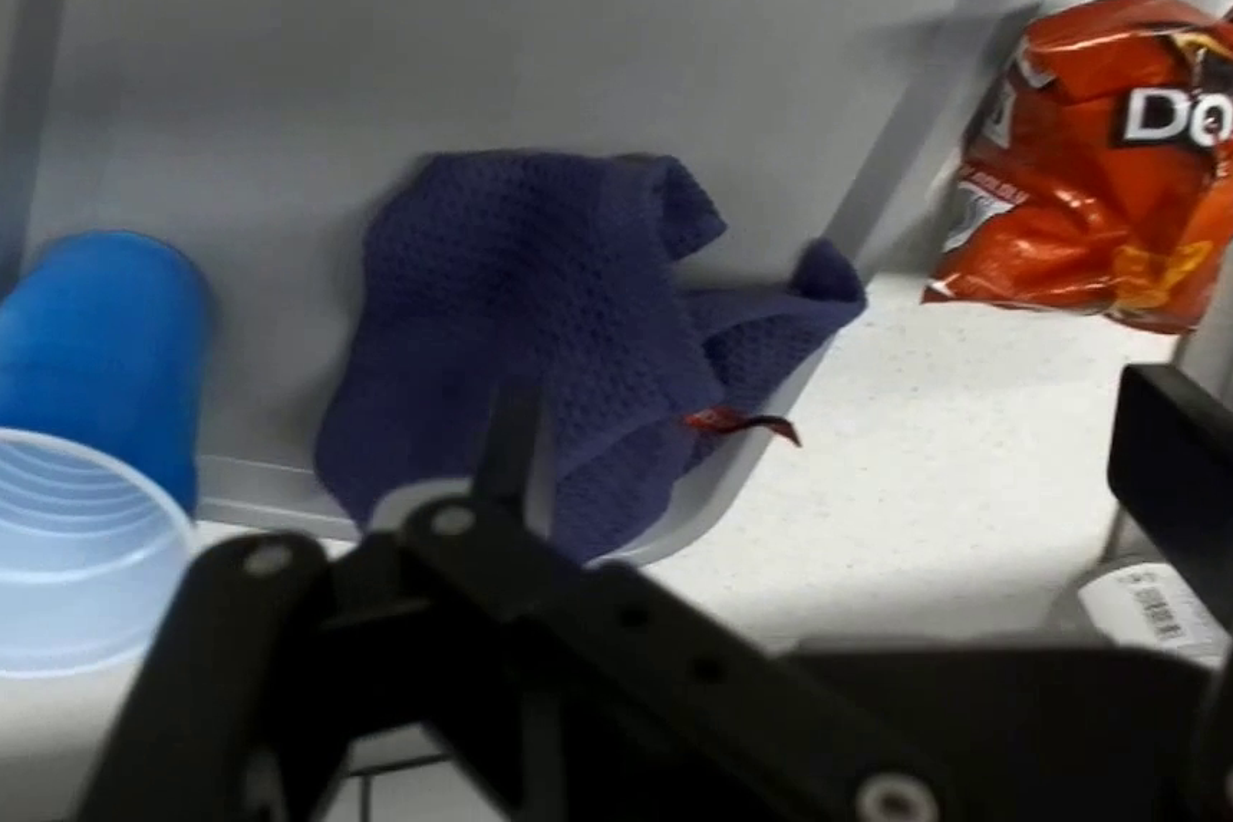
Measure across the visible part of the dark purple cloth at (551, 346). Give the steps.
Physical size ≈ 15.2 cm
Edge pixels: (362, 315), (778, 384)
Apparent size = √((778 − 362)² + (384 − 315)²) = 422 px
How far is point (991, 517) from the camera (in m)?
0.521
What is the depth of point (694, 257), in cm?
39.7
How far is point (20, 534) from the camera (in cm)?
30.9
